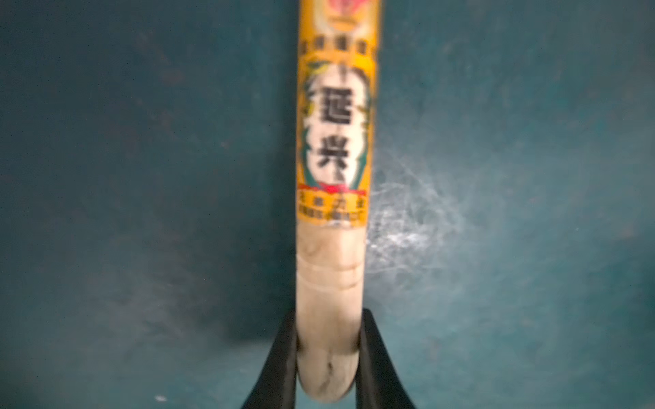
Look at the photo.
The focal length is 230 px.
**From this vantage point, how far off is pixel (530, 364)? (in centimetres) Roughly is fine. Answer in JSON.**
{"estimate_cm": 11}

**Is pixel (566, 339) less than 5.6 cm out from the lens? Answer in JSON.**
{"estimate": false}

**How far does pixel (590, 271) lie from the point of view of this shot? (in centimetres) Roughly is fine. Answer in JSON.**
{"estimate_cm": 10}

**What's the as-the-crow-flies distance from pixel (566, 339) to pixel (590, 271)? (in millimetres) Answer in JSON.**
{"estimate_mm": 35}

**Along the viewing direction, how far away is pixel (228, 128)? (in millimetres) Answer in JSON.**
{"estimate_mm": 73}

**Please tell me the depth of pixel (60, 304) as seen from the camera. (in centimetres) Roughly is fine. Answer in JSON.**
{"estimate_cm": 8}

